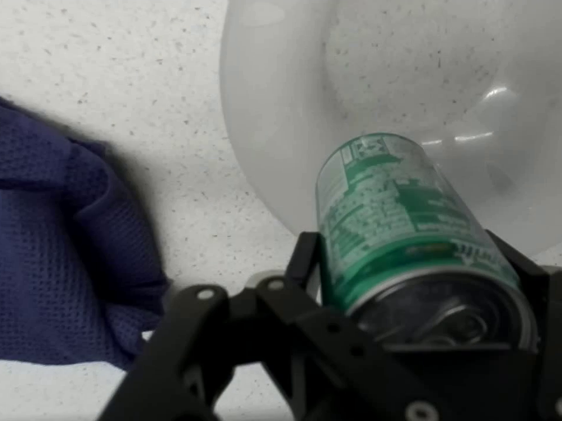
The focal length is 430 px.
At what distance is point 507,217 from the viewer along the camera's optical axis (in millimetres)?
274

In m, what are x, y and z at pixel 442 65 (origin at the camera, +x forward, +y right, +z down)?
(0.249, 0.097, -0.088)

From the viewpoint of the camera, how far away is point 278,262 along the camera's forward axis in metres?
0.33

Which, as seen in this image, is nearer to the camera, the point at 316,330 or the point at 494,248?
the point at 316,330

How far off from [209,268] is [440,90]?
210 mm

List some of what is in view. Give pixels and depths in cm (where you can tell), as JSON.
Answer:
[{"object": "dark blue cloth", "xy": [42, 251], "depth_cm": 26.3}, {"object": "frosted white bowl", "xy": [264, 88]}]

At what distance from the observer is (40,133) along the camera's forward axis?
0.859 ft

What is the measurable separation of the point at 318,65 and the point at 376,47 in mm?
35

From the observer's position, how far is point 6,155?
0.897 ft

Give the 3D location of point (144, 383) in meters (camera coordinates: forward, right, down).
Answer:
(0.086, -0.026, 0.034)

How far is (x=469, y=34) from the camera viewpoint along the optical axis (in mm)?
240

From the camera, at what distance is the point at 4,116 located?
25.8cm

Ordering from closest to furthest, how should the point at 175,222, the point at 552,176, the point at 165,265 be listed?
1. the point at 552,176
2. the point at 175,222
3. the point at 165,265

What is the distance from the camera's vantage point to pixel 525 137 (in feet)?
0.87

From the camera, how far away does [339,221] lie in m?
0.14

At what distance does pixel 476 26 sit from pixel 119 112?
0.22m

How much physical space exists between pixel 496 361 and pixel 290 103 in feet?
0.54

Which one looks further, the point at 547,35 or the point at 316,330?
the point at 547,35
